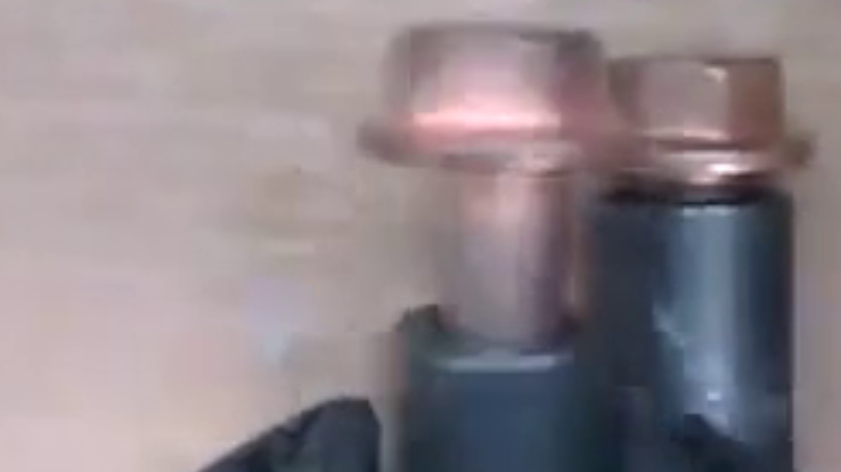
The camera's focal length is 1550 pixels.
Test: the copper hex-head bolt at (705,124) width greater than 0.022 meters?
[A] No [B] Yes

[A]

Distance of the copper hex-head bolt at (705,124) from the lens?
[A] 0.13 meters [B] 0.55 meters [C] 0.34 meters [D] 0.21 meters

[A]

